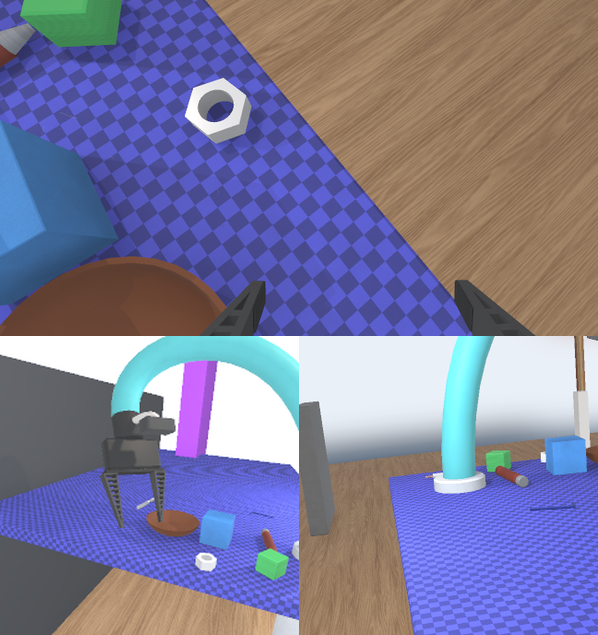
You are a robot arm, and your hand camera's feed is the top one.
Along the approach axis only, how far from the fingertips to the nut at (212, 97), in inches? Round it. about 3 in
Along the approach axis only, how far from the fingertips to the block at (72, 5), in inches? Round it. about 3 in
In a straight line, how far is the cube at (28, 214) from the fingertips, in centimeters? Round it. about 14 cm
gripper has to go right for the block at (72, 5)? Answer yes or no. no
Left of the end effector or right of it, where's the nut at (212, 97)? left
